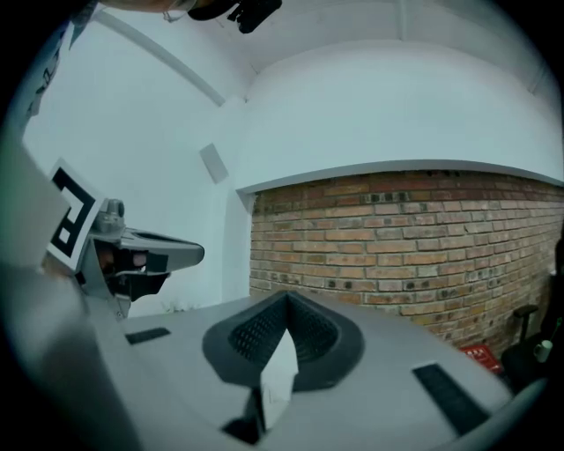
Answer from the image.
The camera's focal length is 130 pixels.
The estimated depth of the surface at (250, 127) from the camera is 0.832 m.
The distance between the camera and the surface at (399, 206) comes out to 0.512 m.
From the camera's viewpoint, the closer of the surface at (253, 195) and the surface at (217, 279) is the surface at (217, 279).
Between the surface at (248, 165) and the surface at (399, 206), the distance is 0.853 m.
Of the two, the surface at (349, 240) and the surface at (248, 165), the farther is the surface at (248, 165).
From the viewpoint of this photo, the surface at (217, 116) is 0.747 m away.
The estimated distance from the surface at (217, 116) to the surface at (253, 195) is 0.657 m.
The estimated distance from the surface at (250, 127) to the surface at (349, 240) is 0.990 m.
